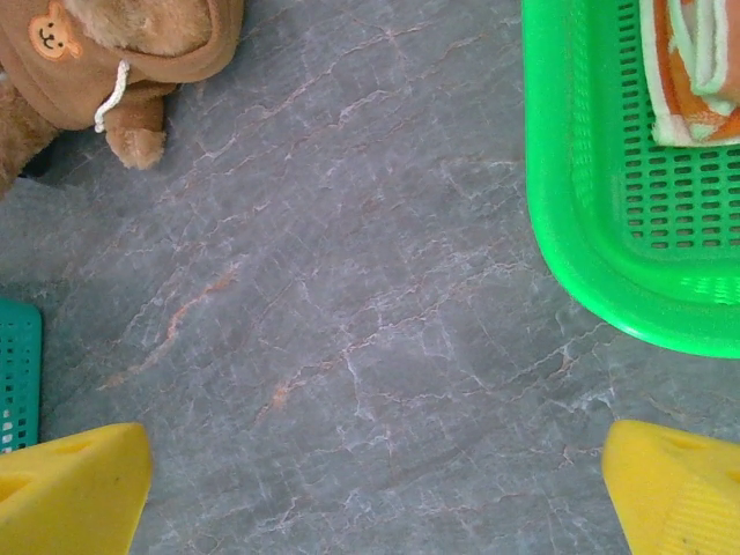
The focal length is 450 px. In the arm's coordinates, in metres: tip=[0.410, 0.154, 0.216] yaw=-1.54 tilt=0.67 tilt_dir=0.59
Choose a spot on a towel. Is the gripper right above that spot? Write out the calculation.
Towel: at (689, 43)
Spot straight below the gripper: (502, 361)
Gap right in the picture ≈ 0.100 m
Gap up in the picture ≈ 0.160 m
Picture right, in the arm's axes = (cos(yaw), sin(yaw)) = (cos(-1.54), sin(-1.54)) = (0.031, -1.000)
Picture up, in the arm's axes = (-sin(yaw), cos(yaw)) = (1.000, 0.031)
Move = gap right × picture right + gap up × picture up = 0.100 × (0.031, -1.000) + 0.160 × (1.000, 0.031) = (0.163, -0.095) m
Goal = tip + move = (0.410, 0.154) + (0.163, -0.095) = (0.573, 0.059) m
Length of the move = √(0.163² + (-0.095)²) = 0.189 m
Lined up (within 0.02 m)? 0.189 ≥ 0.02, so no
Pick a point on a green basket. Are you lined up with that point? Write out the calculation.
Green basket: at (636, 219)
Spot straight below the gripper: (502, 361)
Gap right in the picture ≈ 0.076 m
Gap up in the picture ≈ 0.080 m
Picture right, in the arm's axes = (cos(yaw), sin(yaw)) = (cos(-1.54), sin(-1.54)) = (0.031, -1.000)
Picture up, in the arm's axes = (-sin(yaw), cos(yaw)) = (1.000, 0.031)
Move = gap right × picture right + gap up × picture up = 0.076 × (0.031, -1.000) + 0.080 × (1.000, 0.031) = (0.082, -0.074) m
Goal = tip + move = (0.410, 0.154) + (0.082, -0.074) = (0.492, 0.080) m
Length of the move = √(0.082² + (-0.074)²) = 0.110 m
Lined up (within 0.02 m)? 0.110 ≥ 0.02, so no
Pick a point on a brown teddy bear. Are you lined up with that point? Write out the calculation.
Brown teddy bear: at (83, 63)
Spot straight below the gripper: (502, 361)
Gap right in the picture ≈ -0.283 m
Gap up in the picture ≈ 0.217 m
Picture right, in the arm's axes = (cos(yaw), sin(yaw)) = (cos(-1.54), sin(-1.54)) = (0.031, -1.000)
Picture up, in the arm's axes = (-sin(yaw), cos(yaw)) = (1.000, 0.031)
Move = gap right × picture right + gap up × picture up = -0.283 × (0.031, -1.000) + 0.217 × (1.000, 0.031) = (0.208, 0.290) m
Goal = tip + move = (0.410, 0.154) + (0.208, 0.290) = (0.618, 0.444) m
Length of the move = √(0.208² + 0.290²) = 0.357 m
Lined up (within 0.02 m)? 0.357 ≥ 0.02, so no
